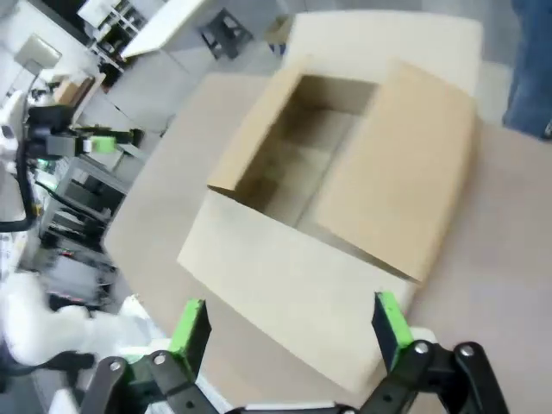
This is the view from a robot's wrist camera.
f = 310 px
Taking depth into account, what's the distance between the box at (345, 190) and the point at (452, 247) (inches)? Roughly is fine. 6 inches
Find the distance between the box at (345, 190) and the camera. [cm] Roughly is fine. 37 centimetres
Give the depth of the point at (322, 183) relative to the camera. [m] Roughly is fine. 0.54 metres
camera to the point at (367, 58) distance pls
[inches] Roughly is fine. 17 inches
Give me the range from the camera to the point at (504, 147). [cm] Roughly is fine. 35 centimetres
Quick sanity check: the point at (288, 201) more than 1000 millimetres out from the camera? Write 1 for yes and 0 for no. 0
